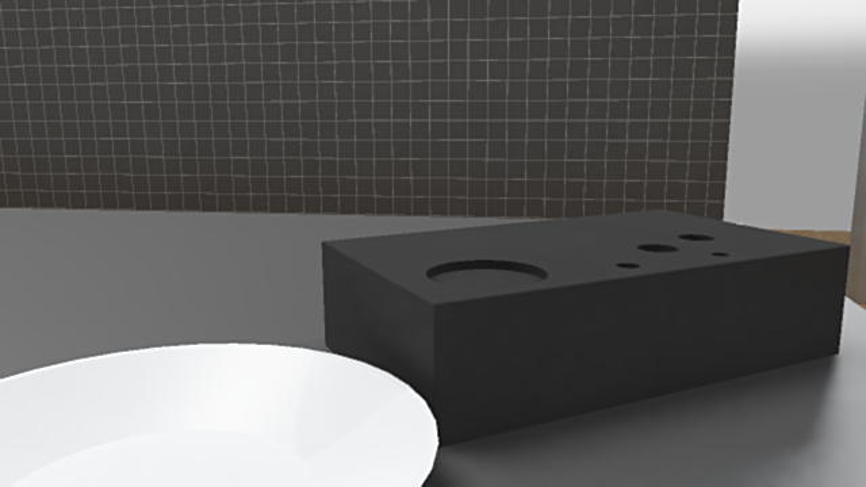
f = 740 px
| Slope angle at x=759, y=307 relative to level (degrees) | 90 deg |
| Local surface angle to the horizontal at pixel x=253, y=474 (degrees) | 0 deg |
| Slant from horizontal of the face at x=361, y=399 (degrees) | 32 deg |
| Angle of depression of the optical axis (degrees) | 11 deg |
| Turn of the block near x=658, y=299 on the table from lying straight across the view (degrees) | 26 deg |
